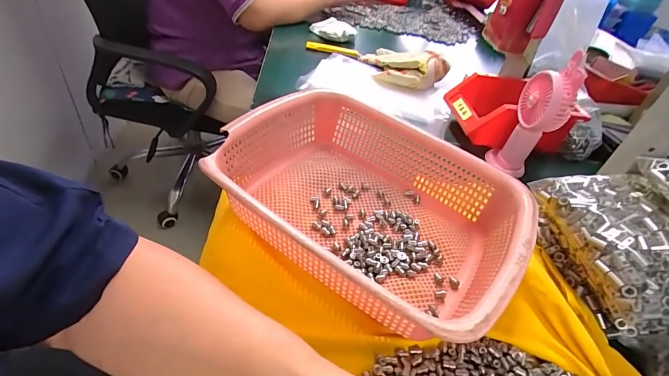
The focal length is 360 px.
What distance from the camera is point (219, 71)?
0.99 metres

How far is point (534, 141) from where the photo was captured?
1.668ft

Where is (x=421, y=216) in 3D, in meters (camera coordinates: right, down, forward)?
(0.100, 0.033, 0.411)

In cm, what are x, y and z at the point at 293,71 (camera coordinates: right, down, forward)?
(-10.6, -30.1, 92.2)

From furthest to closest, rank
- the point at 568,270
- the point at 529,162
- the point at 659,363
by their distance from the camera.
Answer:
the point at 529,162, the point at 568,270, the point at 659,363

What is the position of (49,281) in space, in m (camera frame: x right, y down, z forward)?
(-0.168, 0.055, 0.210)

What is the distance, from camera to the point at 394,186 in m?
0.44

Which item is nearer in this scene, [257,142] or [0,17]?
[257,142]

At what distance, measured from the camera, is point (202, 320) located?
22.7cm

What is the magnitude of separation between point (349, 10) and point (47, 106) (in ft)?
3.42

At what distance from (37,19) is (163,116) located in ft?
1.47

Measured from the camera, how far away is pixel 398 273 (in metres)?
0.35

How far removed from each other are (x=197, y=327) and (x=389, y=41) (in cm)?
97.3

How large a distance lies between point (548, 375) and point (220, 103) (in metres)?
0.96

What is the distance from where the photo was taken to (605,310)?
338 millimetres

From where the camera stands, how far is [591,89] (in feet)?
2.41

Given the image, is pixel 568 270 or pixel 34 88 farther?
pixel 34 88

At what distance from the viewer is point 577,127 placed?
0.59 metres

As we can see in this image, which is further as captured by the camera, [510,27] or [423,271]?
[510,27]

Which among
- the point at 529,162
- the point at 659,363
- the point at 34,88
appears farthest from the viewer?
the point at 34,88

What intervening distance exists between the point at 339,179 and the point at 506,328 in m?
0.23

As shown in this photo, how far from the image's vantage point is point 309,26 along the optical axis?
856 mm

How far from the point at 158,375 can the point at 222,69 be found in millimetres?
947
